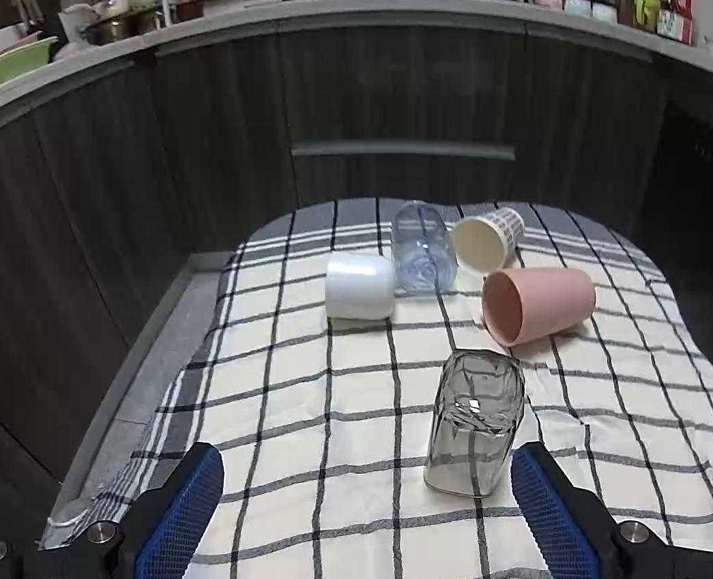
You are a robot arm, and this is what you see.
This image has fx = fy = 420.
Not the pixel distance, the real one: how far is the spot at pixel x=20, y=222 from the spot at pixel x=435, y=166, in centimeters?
It comes to 95.3 cm.
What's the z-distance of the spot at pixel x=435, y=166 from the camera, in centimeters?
Close to 104.4 cm.
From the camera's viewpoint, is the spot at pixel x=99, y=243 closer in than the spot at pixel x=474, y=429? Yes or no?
No.
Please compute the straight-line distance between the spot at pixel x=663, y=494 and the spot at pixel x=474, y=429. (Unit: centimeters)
The distance is about 20.0 cm.
